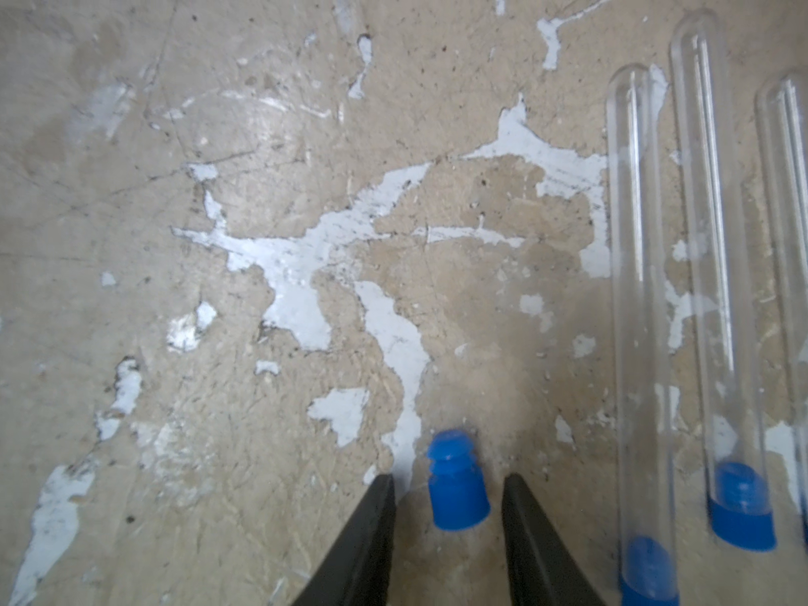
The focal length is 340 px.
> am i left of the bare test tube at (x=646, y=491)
Yes
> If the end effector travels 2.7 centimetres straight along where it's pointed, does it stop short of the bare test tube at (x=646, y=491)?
No
